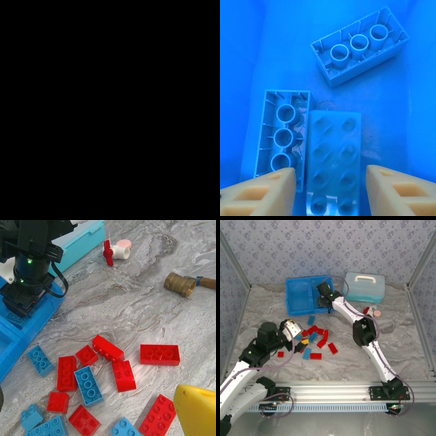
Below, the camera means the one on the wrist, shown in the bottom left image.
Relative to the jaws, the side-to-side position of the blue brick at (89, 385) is 0.7 cm right.
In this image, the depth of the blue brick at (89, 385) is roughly 31.0 cm.
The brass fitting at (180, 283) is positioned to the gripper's right.
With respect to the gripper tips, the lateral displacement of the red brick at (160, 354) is 13.2 cm right.
